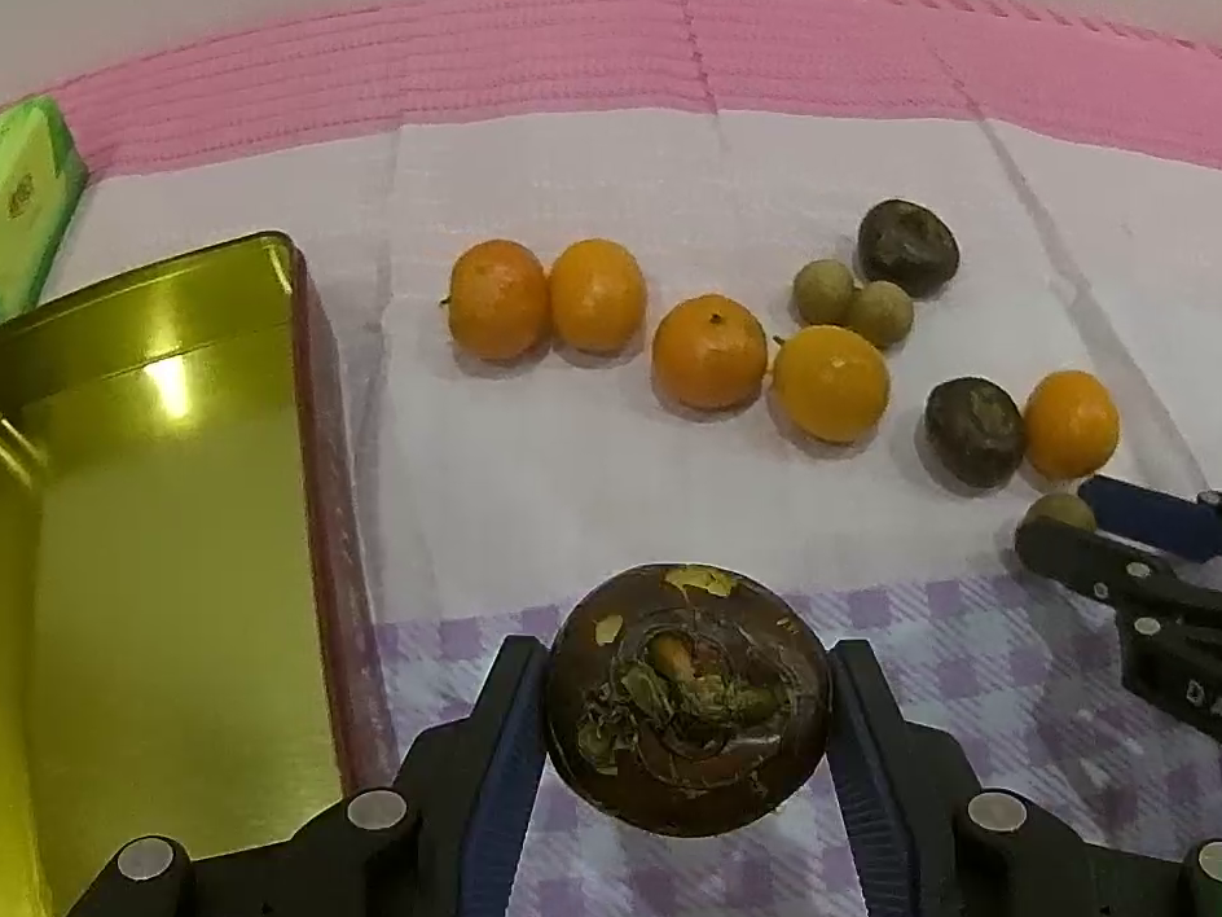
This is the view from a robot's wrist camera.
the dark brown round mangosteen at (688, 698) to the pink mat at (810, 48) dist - 41.0 centimeters
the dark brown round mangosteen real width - 3.9 centimeters
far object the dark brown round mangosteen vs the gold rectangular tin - the gold rectangular tin
